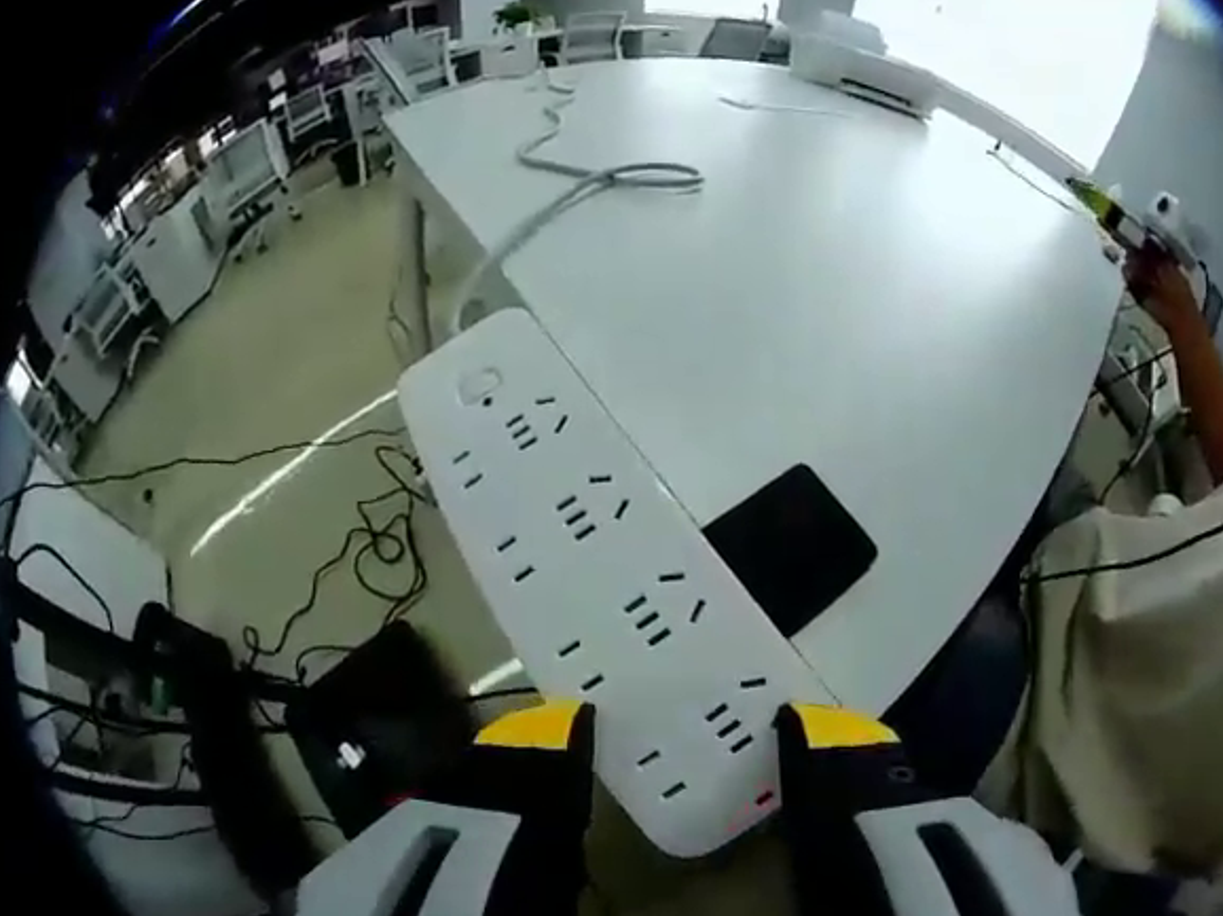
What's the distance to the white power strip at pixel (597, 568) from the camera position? 14.0 cm
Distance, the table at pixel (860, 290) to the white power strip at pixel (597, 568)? 23.1 cm
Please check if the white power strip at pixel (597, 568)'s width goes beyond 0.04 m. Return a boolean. true
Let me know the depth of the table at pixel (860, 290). 24.0 cm
